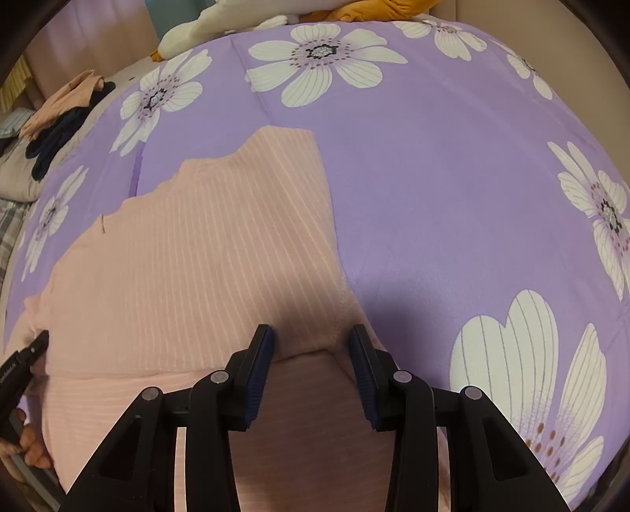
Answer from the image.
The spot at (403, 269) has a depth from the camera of one hundred twenty-eight millimetres.
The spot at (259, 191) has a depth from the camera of one hundred fifty-two millimetres.
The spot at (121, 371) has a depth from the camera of one hundred twelve millimetres.
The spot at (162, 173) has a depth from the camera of two hundred two millimetres.
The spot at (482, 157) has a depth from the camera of one hundred fifty-six millimetres.
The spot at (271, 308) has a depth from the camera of one hundred nineteen millimetres.
